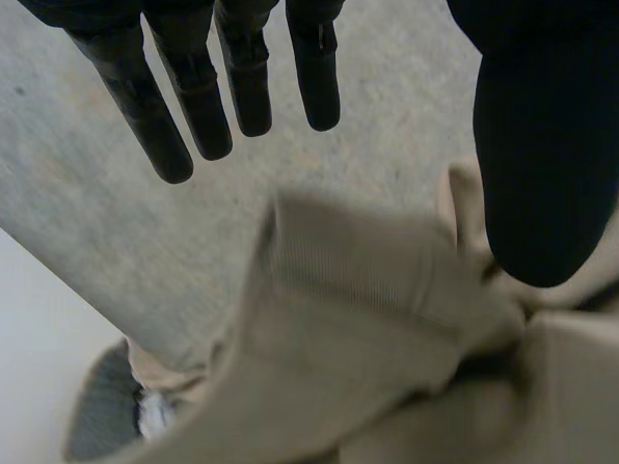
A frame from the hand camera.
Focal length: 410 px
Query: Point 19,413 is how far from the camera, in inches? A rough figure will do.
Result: 12
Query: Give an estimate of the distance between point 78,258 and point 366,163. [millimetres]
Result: 353
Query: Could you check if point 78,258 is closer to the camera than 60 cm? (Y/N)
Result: Y
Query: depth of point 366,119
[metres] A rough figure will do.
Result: 0.50
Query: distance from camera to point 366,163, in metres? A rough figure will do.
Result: 0.50
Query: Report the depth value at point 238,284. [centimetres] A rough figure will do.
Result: 49
